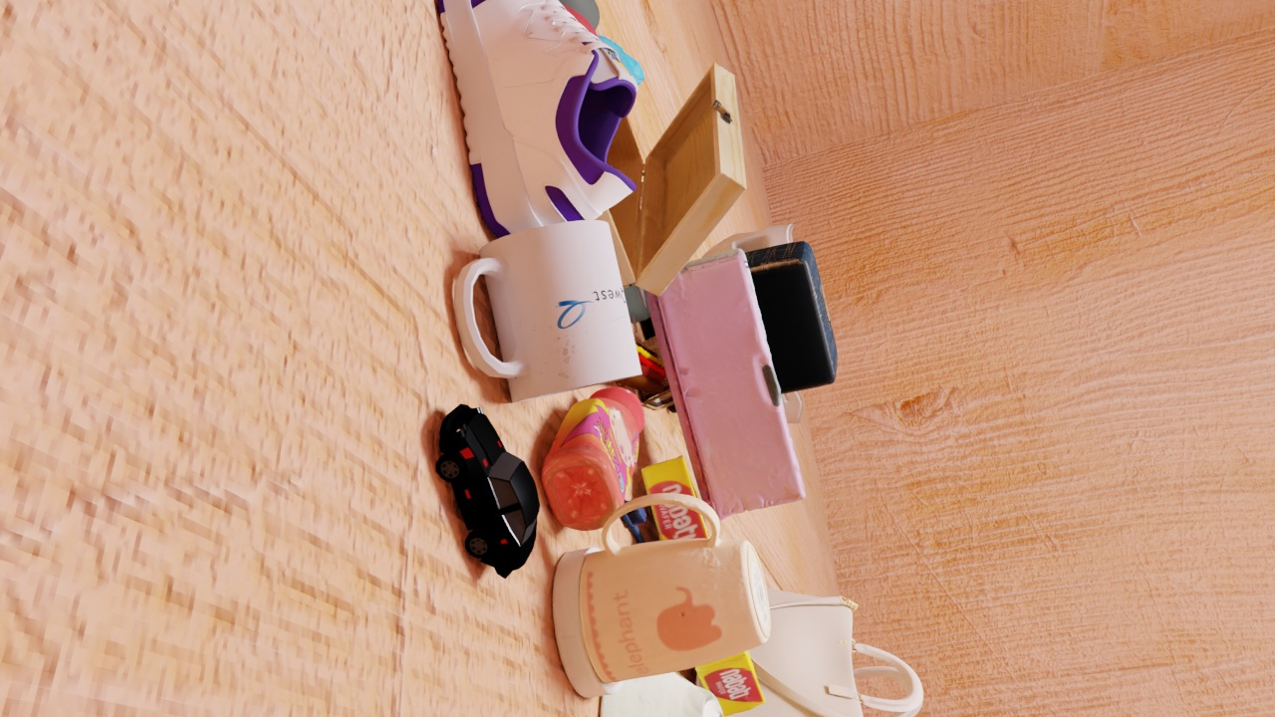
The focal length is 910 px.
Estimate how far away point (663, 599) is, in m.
0.527
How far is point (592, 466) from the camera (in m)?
0.621
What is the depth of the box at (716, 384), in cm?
81.0
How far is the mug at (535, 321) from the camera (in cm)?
55.8
